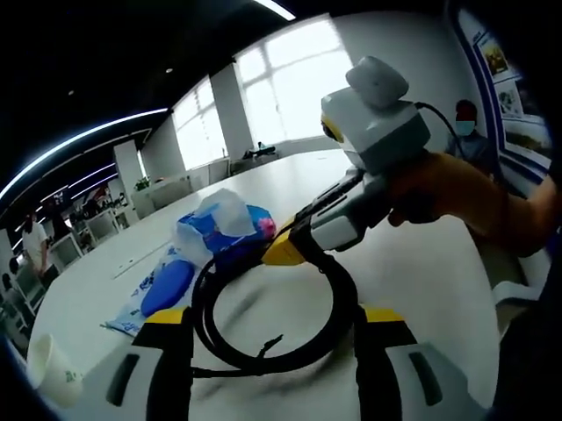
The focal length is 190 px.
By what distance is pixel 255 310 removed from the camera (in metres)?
0.18

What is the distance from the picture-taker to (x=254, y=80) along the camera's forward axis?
198.2cm

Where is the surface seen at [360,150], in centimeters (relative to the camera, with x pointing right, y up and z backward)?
(4.9, 4.3, -10.0)

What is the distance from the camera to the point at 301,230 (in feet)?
0.42

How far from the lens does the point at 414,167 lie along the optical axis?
0.10m

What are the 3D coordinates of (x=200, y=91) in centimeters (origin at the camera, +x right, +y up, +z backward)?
(-142.3, 234.1, -253.0)

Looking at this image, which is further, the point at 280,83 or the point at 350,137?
the point at 280,83

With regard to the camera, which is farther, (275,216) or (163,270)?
(275,216)

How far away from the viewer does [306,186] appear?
1.868 ft

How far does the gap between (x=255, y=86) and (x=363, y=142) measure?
8.666 feet

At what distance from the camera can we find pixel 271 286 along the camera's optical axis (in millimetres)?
208

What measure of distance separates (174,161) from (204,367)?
450.5 cm

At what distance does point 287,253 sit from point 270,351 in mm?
86

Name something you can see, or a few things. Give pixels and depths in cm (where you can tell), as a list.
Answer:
- blue oval disc (167,286): 20.5 cm
- blue tissue pack (224,229): 23.5 cm
- paper cup (54,372)
- black cable (348,288)
- flat blue-and-white packet (132,307): 17.8 cm
- white table (421,264): 16.8 cm

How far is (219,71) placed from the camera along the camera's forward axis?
2104 millimetres

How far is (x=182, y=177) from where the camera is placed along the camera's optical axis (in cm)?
110.6

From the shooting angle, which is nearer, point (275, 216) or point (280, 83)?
point (275, 216)

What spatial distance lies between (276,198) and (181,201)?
627 millimetres
